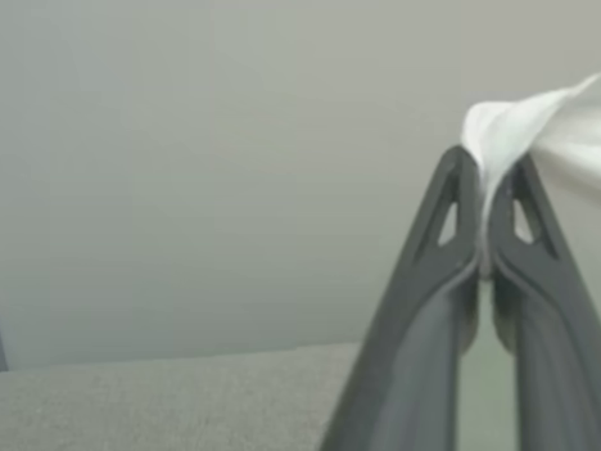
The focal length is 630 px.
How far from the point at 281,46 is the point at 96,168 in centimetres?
23.1

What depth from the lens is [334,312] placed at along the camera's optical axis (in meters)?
0.785

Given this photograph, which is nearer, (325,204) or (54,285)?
(325,204)

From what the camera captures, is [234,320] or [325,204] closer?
[325,204]

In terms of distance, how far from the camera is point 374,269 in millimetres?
751

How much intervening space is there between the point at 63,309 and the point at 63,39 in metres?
0.321

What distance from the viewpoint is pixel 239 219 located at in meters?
0.724

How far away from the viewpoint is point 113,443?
0.472 m

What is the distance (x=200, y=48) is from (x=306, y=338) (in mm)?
371

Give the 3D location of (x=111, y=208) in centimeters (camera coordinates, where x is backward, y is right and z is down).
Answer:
(-72.8, -19.3, -2.2)

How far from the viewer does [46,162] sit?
2.302 feet

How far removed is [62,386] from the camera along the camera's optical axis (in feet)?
1.728

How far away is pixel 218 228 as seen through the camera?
28.84 inches

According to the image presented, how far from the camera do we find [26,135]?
68.6 centimetres

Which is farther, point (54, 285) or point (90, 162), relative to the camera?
point (54, 285)

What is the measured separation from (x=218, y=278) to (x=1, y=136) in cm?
26.0

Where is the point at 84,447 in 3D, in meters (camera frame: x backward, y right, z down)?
(-0.472, -0.134, 0.140)

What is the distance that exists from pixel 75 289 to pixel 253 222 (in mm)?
215

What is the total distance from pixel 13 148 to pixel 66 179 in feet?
0.184

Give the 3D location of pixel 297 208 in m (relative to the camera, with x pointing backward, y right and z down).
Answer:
(-0.712, -0.002, -0.019)

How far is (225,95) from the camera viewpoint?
0.646m
